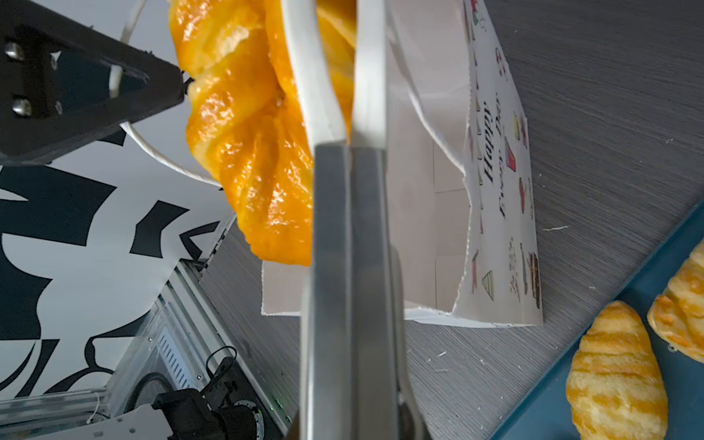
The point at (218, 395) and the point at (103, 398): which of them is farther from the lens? the point at (103, 398)
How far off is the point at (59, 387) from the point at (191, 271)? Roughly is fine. ~28 centimeters
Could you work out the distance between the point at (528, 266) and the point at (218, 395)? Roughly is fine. ~46 centimeters
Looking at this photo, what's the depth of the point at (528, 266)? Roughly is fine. ~33 centimeters
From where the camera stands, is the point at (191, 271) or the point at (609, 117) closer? the point at (609, 117)
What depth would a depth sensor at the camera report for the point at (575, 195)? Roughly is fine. ~38 centimeters
